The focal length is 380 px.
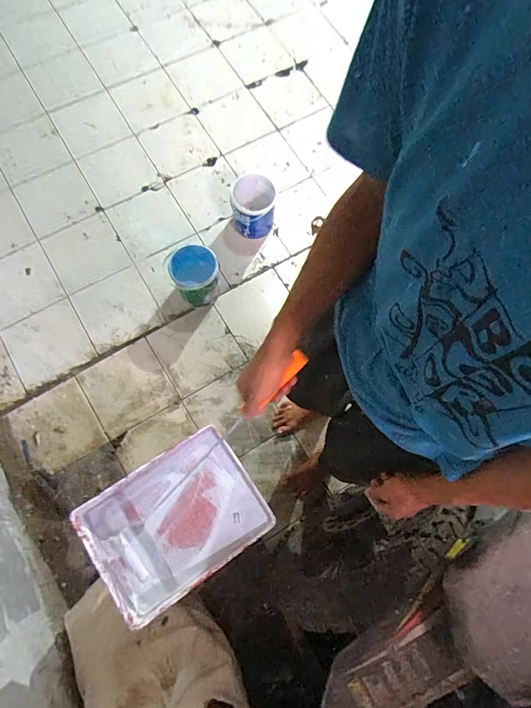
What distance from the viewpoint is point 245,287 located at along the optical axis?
1.597 metres

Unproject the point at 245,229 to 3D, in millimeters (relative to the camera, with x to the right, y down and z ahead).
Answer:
(-81, -516, 1644)

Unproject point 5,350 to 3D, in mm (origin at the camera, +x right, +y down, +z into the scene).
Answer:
(-1032, -5, 1525)

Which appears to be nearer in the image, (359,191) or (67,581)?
(359,191)

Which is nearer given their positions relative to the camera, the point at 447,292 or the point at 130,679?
the point at 447,292

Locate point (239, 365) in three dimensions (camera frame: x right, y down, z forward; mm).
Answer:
(-100, 53, 1521)

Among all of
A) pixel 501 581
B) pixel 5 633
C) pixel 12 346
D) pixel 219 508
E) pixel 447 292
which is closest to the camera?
pixel 447 292

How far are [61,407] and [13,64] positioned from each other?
6.416 ft

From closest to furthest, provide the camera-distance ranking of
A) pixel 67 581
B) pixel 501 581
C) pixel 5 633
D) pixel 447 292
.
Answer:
pixel 447 292 < pixel 501 581 < pixel 5 633 < pixel 67 581

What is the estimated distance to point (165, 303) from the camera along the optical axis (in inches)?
63.08

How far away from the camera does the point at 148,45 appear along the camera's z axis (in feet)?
6.265

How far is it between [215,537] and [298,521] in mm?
536

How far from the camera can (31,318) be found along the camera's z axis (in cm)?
153.9

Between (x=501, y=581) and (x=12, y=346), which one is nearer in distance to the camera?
(x=501, y=581)

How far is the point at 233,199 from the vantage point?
1.582 m

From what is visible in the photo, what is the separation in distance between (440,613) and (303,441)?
85.8cm

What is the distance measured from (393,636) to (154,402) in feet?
3.617

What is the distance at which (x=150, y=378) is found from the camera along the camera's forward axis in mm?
1469

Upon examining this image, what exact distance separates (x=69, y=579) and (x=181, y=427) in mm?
612

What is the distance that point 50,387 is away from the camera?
4.849 ft

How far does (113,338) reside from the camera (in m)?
1.547

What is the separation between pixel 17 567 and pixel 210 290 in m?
1.109

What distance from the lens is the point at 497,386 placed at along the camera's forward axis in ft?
1.011
